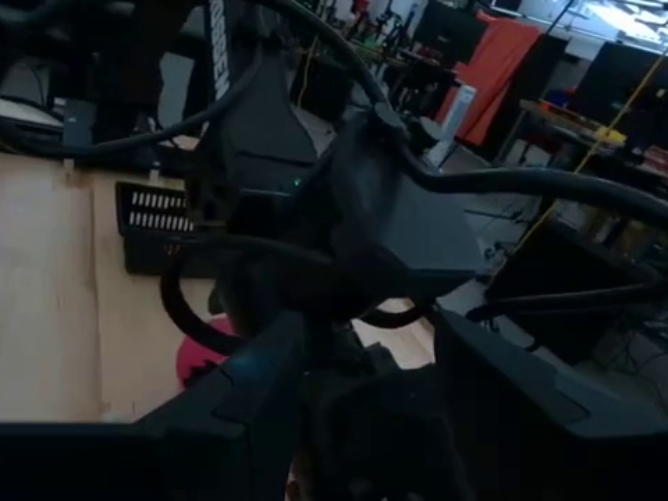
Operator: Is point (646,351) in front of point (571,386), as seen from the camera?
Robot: no
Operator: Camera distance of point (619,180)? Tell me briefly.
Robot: About 261.1 cm.
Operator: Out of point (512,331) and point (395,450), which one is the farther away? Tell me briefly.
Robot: Probably point (512,331).
